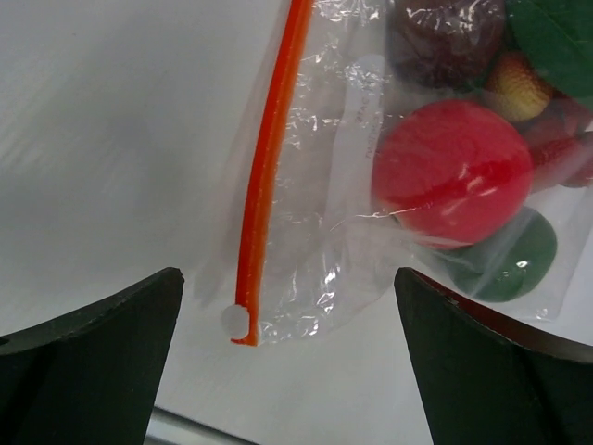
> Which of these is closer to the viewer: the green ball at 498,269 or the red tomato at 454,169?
The red tomato.
